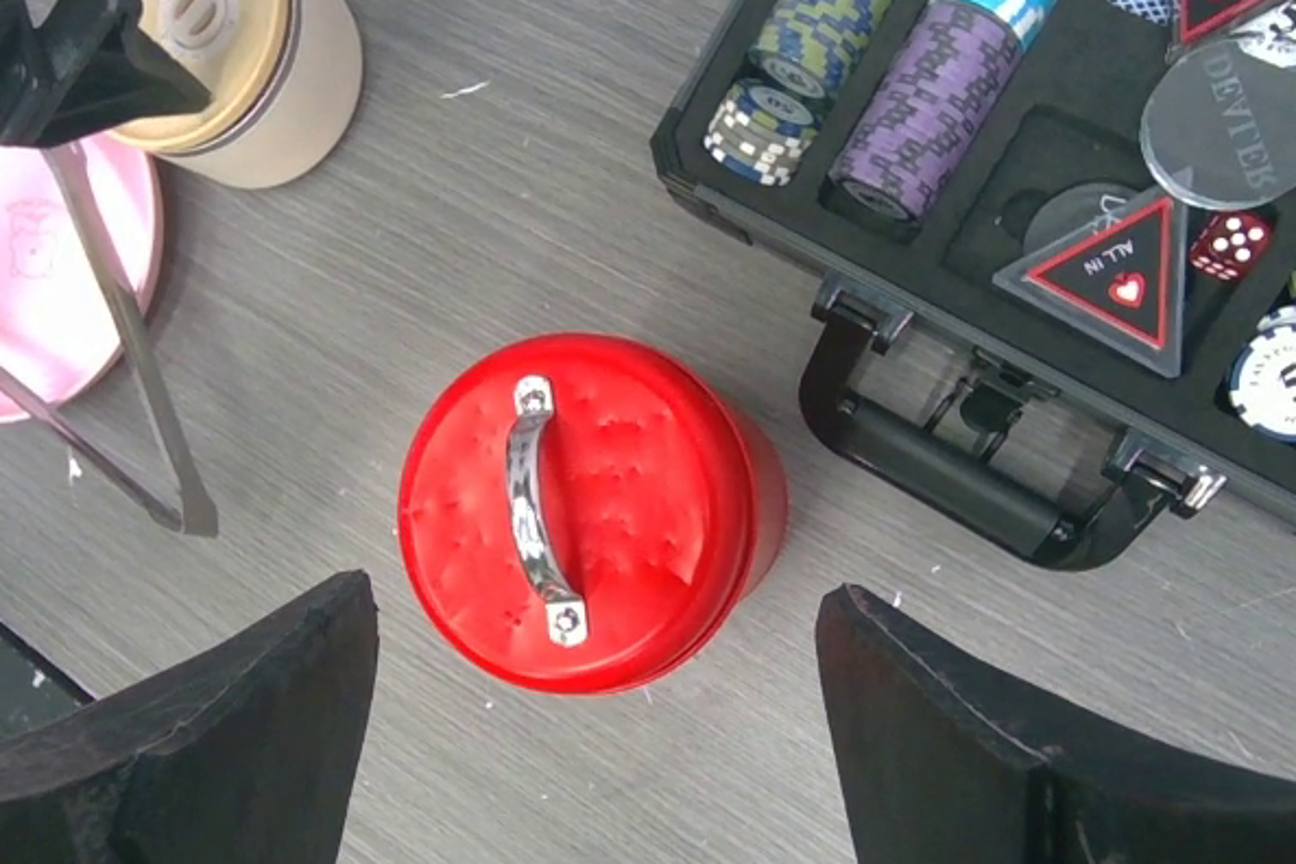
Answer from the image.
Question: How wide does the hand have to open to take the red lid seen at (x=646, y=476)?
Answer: 10.5cm

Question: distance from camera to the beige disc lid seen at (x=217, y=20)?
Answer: 40.5cm

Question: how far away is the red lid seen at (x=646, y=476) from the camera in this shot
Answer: 26.2cm

